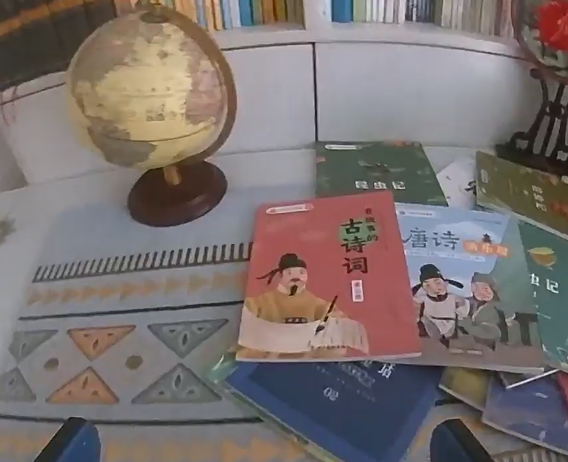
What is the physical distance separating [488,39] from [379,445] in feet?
1.85

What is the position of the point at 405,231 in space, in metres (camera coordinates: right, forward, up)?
(0.136, 0.449, 0.002)

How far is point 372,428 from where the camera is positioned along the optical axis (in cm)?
30.1

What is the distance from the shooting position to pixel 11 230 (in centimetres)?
54.3

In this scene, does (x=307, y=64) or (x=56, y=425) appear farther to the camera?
(x=307, y=64)

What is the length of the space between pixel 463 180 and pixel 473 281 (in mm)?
214

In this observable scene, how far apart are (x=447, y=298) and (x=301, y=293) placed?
14.4cm

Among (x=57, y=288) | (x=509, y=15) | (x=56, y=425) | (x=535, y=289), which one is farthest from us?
(x=509, y=15)

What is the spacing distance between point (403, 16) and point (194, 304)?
0.50m

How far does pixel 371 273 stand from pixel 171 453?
0.837 feet

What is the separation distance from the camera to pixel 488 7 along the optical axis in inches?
19.94

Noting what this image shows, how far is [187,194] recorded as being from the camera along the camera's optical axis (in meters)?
0.53

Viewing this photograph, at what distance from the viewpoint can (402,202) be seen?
0.50 m

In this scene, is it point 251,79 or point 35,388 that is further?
point 251,79

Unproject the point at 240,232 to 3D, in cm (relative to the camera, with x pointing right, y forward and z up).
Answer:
(-5.2, 49.4, -0.1)

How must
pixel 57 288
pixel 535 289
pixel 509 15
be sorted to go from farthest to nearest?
pixel 509 15 > pixel 57 288 > pixel 535 289

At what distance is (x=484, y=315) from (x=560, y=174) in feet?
1.29

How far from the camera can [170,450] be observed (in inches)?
11.87

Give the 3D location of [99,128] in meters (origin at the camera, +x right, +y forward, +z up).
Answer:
(-0.184, 0.380, 0.111)

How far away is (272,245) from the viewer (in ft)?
1.50

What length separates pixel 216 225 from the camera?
50.6 cm

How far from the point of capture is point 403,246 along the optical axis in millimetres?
432

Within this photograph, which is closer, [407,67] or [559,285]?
[559,285]
